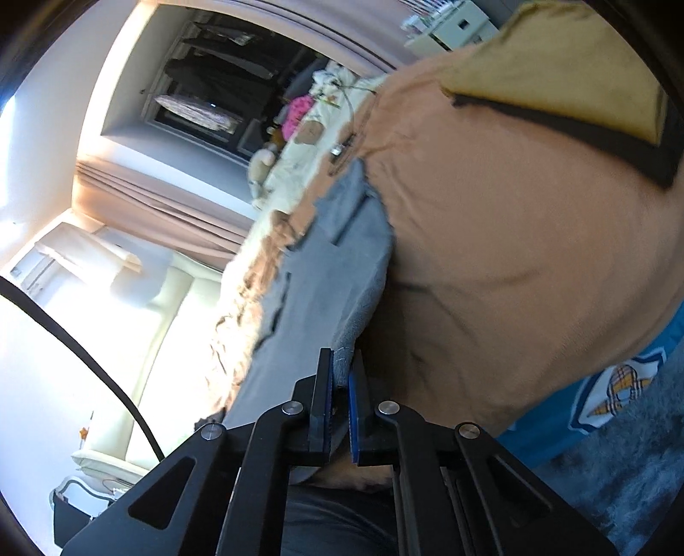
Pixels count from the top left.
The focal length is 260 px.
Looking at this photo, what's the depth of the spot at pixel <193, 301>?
It's roughly 175.3 centimetres from the lens.
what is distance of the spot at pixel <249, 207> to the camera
180.8 centimetres.
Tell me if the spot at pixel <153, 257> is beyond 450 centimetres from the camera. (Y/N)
N
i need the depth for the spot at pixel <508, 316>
Somewhere near 19.8 centimetres.
